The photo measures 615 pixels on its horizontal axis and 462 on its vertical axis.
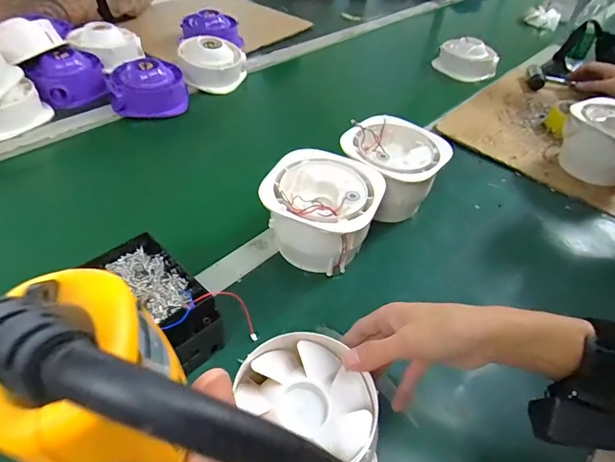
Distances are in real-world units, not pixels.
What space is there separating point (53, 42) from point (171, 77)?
0.224m

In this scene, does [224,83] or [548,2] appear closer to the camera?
[224,83]

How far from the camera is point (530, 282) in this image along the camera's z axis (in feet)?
1.915

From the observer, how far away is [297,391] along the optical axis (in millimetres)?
334

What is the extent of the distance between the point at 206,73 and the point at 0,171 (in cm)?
42.3

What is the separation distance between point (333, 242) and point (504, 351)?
0.720 ft

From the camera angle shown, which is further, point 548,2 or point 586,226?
point 548,2

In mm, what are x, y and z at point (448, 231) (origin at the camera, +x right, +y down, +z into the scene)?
(211, 1, 604)

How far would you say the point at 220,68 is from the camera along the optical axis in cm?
84.0

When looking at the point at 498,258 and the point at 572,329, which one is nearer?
the point at 572,329

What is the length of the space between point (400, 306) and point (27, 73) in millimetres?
779

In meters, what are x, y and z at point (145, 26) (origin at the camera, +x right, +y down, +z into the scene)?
(-0.481, -0.608, 1.204)

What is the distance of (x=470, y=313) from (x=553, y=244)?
14.94 inches

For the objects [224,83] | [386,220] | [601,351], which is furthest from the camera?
[224,83]

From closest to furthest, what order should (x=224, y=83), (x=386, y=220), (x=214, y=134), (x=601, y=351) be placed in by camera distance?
(x=601, y=351) < (x=386, y=220) < (x=224, y=83) < (x=214, y=134)

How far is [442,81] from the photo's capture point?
1178mm

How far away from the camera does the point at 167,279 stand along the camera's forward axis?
422mm

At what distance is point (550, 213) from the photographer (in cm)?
62.7

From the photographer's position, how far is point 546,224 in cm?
61.9

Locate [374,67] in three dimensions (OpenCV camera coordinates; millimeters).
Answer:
(259, -627, 1548)

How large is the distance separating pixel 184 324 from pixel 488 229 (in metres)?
0.459

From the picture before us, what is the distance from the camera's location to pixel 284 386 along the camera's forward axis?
0.335 meters

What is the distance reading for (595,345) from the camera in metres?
0.295
